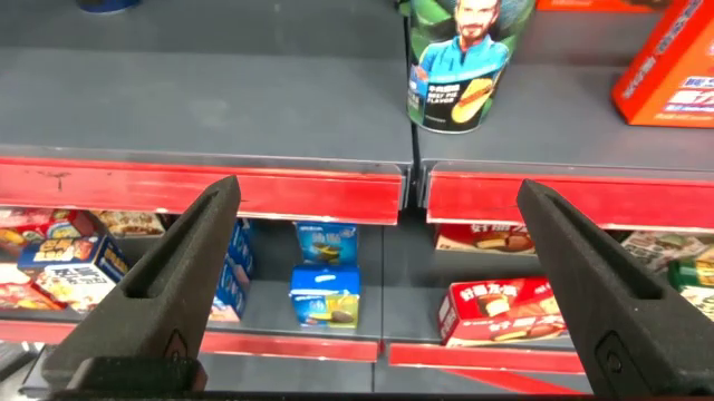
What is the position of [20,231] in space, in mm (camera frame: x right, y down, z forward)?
(-544, 52, 588)

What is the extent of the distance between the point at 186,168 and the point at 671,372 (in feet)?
0.867

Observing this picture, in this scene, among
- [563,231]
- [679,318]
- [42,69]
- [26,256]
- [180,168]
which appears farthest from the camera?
[26,256]

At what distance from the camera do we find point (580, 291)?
0.291 ft

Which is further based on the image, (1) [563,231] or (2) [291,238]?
(2) [291,238]

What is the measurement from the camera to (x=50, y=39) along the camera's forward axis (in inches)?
13.52

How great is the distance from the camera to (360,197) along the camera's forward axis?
0.265 m

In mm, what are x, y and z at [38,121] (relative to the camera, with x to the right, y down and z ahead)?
(-245, -60, 279)

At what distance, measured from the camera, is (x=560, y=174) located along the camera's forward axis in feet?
0.840

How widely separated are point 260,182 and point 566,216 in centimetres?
20.2

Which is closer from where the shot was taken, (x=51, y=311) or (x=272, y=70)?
(x=272, y=70)

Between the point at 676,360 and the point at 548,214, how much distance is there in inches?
1.82

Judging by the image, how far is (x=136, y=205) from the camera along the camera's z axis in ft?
0.883

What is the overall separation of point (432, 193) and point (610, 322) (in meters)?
0.188

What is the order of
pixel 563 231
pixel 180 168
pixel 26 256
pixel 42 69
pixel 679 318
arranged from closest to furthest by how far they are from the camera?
pixel 679 318
pixel 563 231
pixel 180 168
pixel 42 69
pixel 26 256

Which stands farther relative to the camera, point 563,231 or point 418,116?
point 418,116

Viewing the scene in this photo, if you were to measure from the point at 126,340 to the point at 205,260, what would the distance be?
0.096 feet

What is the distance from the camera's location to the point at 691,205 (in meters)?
0.257

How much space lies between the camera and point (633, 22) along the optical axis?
1.189ft

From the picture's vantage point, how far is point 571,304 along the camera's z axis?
0.305 ft

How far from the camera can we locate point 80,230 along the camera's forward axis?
1.944 ft

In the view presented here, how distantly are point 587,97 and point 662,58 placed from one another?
0.056 metres

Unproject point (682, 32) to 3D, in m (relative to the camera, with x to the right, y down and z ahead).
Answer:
(0.212, -0.108, 0.236)
